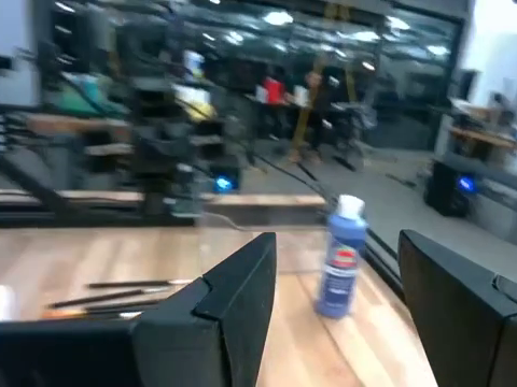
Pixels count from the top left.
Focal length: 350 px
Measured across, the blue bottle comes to 0.041 metres.
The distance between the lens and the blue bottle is 0.431 metres.
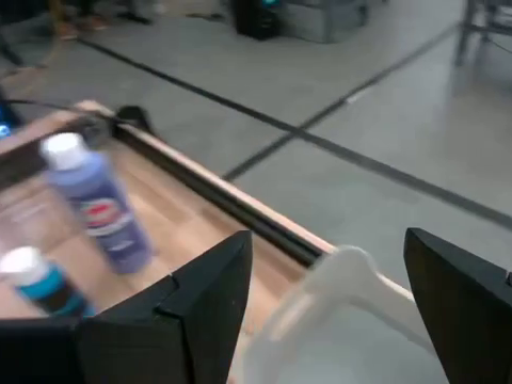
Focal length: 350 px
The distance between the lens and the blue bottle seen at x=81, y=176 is 0.304 metres.
